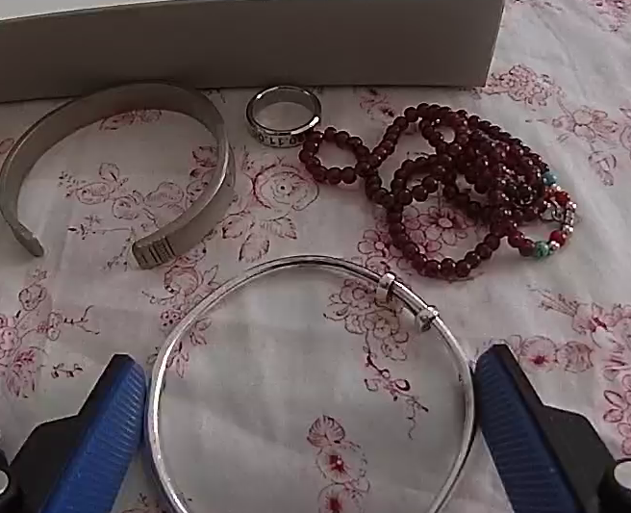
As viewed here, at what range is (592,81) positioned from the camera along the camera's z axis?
18.1cm

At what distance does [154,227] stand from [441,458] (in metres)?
0.09

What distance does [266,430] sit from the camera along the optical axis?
120mm

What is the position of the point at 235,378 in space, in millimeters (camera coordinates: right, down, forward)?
(-17, 27, 127)

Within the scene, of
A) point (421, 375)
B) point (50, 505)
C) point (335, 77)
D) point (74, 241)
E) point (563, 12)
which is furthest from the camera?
point (563, 12)

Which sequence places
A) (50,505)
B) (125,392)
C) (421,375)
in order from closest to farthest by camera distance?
(50,505) → (125,392) → (421,375)

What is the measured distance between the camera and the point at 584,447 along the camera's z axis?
0.260 feet

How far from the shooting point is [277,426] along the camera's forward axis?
12.1 cm

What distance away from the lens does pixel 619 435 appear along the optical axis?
0.376ft

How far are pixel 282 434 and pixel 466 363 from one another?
43 mm

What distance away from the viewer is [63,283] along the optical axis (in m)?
0.14

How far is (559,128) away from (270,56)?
0.294 feet

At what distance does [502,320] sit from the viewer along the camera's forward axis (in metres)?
0.13

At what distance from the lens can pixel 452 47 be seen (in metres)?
0.16

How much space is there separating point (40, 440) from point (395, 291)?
85mm

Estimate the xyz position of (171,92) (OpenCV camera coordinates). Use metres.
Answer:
(-0.043, -0.048, 0.169)

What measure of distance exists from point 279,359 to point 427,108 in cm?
8.1

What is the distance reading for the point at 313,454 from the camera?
0.12 meters

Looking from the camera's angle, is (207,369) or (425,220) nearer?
(207,369)

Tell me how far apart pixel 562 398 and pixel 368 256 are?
57 millimetres

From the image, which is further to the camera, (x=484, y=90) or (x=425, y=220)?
(x=484, y=90)

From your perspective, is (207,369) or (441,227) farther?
(441,227)

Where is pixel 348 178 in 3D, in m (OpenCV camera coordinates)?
(0.009, -0.020, 0.154)
